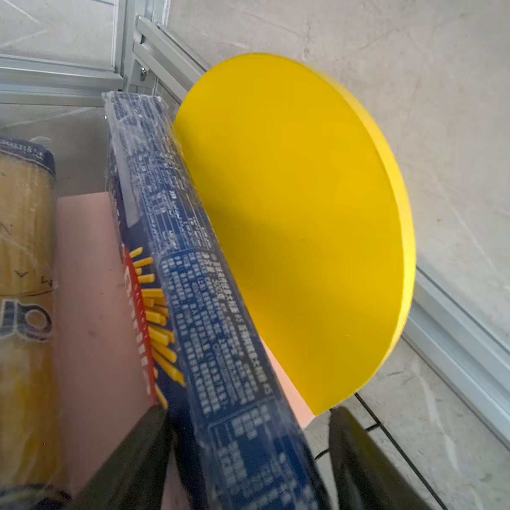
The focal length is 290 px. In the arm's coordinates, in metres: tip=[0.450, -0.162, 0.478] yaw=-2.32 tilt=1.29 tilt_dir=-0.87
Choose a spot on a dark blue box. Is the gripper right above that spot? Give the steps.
Dark blue box: at (204, 309)
Where the gripper would land: (246, 418)
Error right in the image ≈ -0.022 m
Error up in the image ≈ 0.026 m
Image right, in the arm's axes = (cos(yaw), sin(yaw)) = (cos(-2.32), sin(-2.32)) = (-0.681, -0.732)
Image up, in the arm's axes = (-sin(yaw), cos(yaw)) = (0.732, -0.681)
Move = error right * image right + error up * image up = -0.022 * (-0.681, -0.732) + 0.026 * (0.732, -0.681) = (0.034, -0.002) m
Goal = tip + move = (0.450, -0.162) + (0.034, -0.002) = (0.484, -0.164) m
Length of the move = sqrt(0.034^2 + (-0.002)^2) = 0.034 m
Lined up (within 0.02 m)? 0.034 >= 0.02, so no
